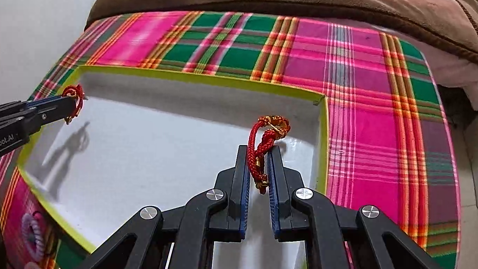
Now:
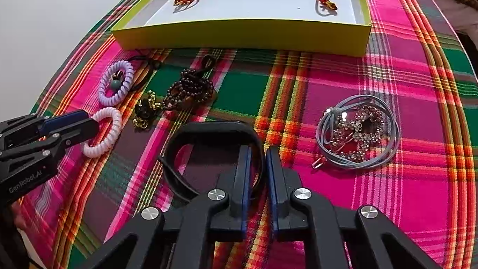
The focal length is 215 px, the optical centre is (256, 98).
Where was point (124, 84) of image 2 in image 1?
[39, 248]
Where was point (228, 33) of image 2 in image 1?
hidden
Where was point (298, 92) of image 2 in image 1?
out of view
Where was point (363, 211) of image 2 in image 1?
on the gripper
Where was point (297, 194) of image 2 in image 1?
on the gripper
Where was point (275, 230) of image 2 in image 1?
on the gripper
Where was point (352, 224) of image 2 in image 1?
on the gripper
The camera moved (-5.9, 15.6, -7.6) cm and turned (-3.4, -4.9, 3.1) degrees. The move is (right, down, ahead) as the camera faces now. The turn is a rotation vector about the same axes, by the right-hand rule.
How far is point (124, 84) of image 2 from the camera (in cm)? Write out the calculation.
Same point in image 1: (39, 248)
Lens distortion: too large to triangulate
Depth by eye ~ 17.6 cm
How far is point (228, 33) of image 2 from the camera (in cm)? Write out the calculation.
Same point in image 1: hidden, so can't triangulate
Depth by eye ~ 18.0 cm
